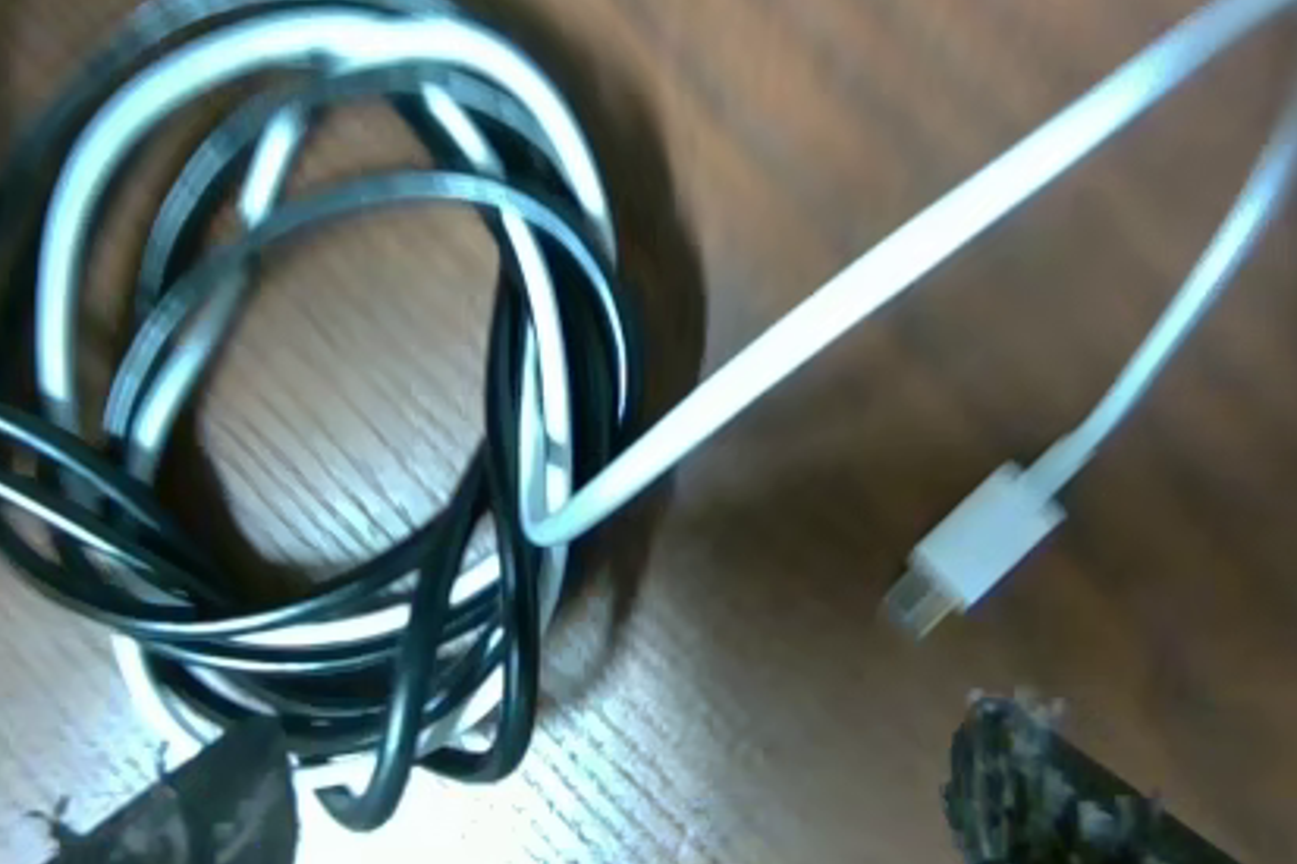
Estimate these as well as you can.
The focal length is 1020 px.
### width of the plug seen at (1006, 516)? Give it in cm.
approximately 1.1 centimetres

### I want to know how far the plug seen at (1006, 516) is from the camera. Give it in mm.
approximately 133 millimetres

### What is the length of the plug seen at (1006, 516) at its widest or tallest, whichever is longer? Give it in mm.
approximately 25 millimetres

